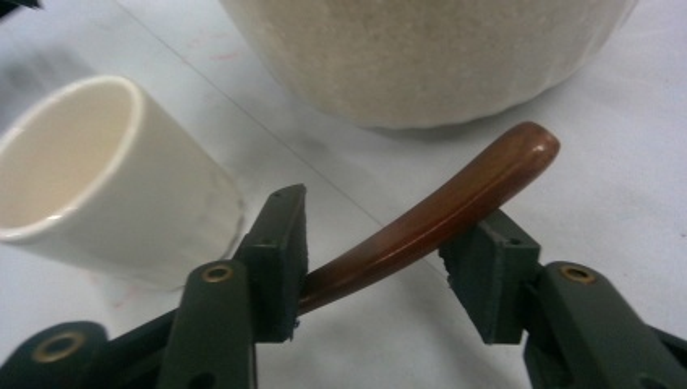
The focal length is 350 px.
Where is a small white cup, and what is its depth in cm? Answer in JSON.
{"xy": [104, 177], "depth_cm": 9.8}
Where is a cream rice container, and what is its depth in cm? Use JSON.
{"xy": [430, 55], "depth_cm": 10.1}
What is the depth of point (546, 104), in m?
0.148
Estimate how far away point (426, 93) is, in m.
0.117
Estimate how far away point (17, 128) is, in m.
0.125
